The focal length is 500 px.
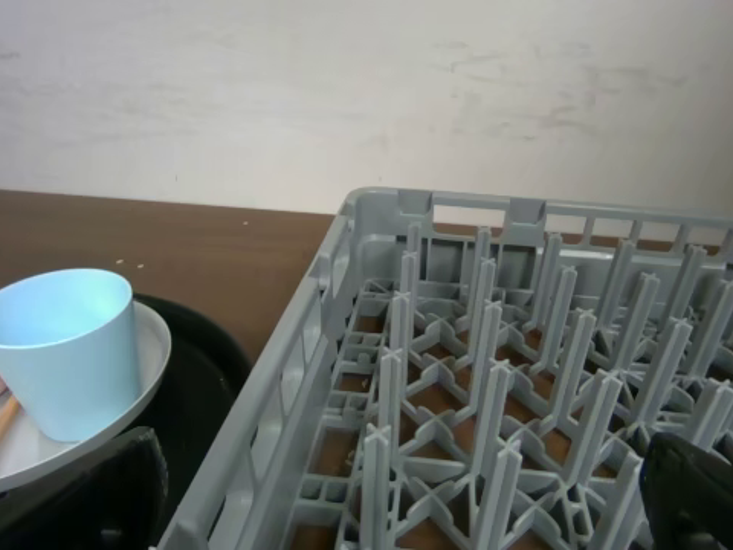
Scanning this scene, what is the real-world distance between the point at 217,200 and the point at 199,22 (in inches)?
8.28

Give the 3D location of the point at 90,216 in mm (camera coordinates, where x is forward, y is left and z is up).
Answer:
(630, 339, 73)

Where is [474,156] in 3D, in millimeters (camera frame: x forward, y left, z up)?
(573, -127, 139)

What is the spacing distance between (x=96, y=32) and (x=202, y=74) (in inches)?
4.98

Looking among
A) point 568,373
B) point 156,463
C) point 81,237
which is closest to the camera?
point 156,463

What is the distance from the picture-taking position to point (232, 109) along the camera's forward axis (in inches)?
23.49

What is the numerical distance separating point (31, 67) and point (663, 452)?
2.467ft

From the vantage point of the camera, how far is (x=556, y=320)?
1.139 ft

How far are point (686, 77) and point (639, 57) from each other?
0.054 meters

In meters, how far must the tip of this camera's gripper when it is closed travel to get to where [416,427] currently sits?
0.224

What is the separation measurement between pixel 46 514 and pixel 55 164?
726 mm

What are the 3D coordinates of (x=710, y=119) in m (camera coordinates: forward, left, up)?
(0.505, -0.370, 0.166)

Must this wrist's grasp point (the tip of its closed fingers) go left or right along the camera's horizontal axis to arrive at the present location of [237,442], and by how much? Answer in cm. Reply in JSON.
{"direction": "left", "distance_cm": 5.3}

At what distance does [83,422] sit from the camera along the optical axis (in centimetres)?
29.4

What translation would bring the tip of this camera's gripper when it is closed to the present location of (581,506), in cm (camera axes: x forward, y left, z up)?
(15.9, -10.8, -8.8)

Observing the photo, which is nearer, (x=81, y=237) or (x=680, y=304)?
(x=680, y=304)

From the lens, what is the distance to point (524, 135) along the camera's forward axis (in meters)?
0.551

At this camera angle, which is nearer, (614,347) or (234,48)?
(614,347)

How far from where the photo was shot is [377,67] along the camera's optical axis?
0.546m

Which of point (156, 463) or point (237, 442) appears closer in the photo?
point (156, 463)

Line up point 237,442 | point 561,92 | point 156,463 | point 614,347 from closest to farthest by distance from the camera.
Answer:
point 156,463
point 237,442
point 614,347
point 561,92

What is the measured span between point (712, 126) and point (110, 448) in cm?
62.3

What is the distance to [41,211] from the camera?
25.30 inches

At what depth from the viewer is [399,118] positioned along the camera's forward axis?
22.35 inches

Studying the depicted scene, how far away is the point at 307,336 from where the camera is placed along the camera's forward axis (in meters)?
0.278

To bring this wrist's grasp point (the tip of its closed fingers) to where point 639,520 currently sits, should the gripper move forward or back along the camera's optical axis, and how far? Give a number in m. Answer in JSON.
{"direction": "forward", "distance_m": 0.111}

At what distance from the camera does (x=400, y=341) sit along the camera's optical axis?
1.195 ft
